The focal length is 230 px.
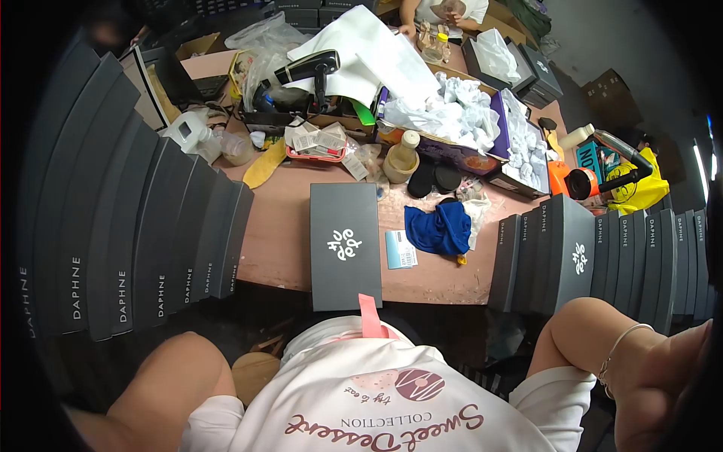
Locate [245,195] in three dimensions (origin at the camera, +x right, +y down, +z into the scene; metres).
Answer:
(-0.329, -0.095, 0.536)

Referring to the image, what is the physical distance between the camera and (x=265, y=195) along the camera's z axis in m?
0.612

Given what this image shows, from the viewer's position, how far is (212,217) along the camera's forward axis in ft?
1.578

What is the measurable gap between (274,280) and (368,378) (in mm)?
439

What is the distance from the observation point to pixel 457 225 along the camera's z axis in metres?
0.598

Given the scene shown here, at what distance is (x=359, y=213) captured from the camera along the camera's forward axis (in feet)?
1.769

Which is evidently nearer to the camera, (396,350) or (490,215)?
(396,350)

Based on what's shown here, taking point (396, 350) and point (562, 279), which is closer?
point (396, 350)

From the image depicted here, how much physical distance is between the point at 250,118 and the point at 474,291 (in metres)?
0.841

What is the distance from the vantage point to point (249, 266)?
22.49 inches

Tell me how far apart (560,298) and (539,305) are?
2.58 inches

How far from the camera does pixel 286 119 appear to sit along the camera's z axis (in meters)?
0.555

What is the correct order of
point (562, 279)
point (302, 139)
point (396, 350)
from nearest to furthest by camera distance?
point (396, 350) < point (562, 279) < point (302, 139)

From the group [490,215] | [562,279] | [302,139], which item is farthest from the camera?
[490,215]

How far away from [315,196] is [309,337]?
31.5cm

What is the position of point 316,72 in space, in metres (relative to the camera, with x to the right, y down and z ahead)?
(-0.139, -0.406, 0.478)

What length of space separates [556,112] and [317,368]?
152.3 cm

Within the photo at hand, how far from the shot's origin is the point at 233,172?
2.011 feet

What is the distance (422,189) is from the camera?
2.136ft

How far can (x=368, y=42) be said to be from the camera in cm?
52.6

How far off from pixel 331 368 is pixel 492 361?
0.992 metres

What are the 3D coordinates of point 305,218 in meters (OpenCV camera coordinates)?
(-0.180, -0.037, 0.619)

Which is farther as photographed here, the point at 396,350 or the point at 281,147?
the point at 281,147
